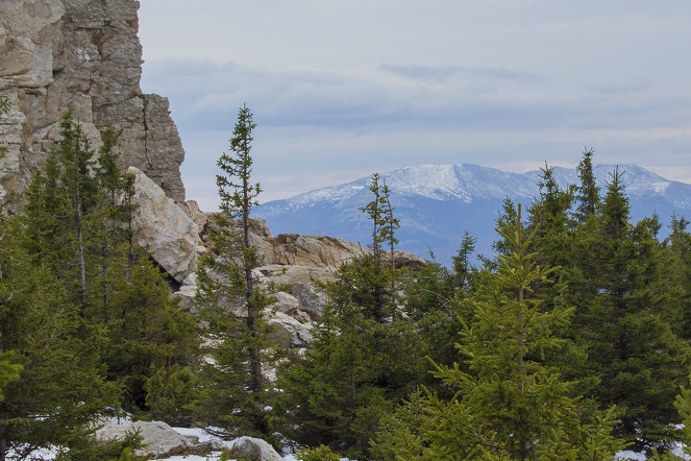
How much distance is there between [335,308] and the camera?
2496 cm

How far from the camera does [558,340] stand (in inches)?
318

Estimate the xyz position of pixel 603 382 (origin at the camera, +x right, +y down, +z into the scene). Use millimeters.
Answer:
(9020, 5300, 23995)

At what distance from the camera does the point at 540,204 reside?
28.0m

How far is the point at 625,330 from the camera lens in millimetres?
24050

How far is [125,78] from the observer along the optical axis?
75043mm

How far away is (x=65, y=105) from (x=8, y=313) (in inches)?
2359

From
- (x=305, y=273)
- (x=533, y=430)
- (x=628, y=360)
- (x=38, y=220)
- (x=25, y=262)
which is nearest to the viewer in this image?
(x=533, y=430)

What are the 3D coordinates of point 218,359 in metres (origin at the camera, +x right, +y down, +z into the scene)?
(-4.45, 4.61, 26.80)

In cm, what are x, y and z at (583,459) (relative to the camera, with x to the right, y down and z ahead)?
(252, 242, 736)

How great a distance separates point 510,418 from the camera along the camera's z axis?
8146mm

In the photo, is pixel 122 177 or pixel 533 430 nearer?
pixel 533 430

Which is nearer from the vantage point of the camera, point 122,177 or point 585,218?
point 585,218

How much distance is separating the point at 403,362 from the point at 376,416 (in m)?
2.81

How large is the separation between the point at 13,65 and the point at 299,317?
118 feet

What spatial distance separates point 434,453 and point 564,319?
2.35 m

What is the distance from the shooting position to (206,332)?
27.7 metres

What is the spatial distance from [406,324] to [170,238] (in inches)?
1375

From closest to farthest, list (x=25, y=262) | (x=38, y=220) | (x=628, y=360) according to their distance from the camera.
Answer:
(x=25, y=262) < (x=628, y=360) < (x=38, y=220)

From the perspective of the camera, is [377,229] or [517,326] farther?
[377,229]

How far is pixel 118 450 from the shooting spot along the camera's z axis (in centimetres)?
1602

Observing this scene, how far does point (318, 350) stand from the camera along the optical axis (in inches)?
937

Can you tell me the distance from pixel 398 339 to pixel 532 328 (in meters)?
16.3
